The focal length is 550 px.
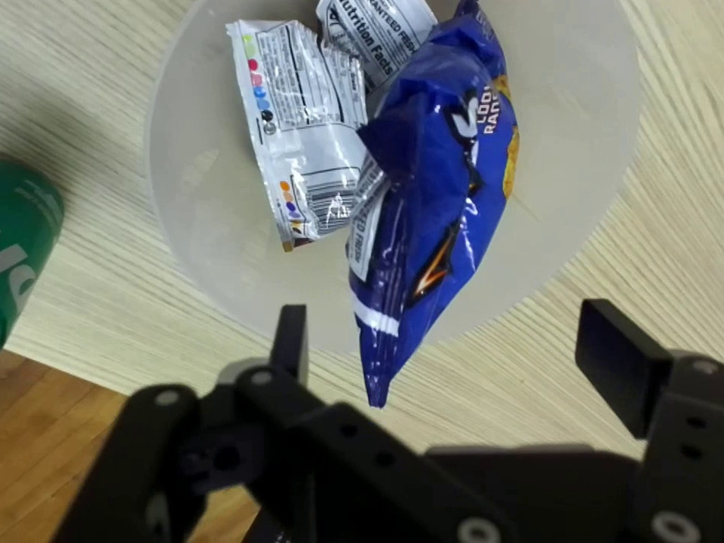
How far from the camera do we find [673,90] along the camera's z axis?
1.050 ft

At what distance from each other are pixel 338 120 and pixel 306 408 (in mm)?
168

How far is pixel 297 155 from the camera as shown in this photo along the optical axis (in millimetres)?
253

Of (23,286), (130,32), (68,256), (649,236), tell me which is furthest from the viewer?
(649,236)

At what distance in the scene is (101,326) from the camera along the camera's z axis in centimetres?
36.2

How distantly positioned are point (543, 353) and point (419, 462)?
15.26 inches

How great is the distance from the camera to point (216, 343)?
0.387 metres

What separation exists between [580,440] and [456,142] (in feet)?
1.416

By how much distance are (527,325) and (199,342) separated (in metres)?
0.243

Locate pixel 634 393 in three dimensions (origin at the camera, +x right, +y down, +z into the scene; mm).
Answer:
(65, 29, 135)

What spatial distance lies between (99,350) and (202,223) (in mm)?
184

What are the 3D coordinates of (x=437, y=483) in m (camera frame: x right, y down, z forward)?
(0.011, 0.030, 0.079)

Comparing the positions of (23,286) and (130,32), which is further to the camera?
(130,32)

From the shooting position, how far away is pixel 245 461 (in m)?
0.117

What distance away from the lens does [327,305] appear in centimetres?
31.6

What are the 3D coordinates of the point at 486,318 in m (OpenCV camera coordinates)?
(0.078, 0.030, 0.349)

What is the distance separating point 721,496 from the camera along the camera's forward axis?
0.258 ft

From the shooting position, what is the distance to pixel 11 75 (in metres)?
0.259

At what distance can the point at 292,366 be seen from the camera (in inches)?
4.98

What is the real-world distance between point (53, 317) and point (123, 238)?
0.081m

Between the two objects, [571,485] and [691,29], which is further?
[691,29]

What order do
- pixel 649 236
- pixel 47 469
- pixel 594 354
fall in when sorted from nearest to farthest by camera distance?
pixel 594 354
pixel 649 236
pixel 47 469

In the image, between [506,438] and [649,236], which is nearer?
[649,236]
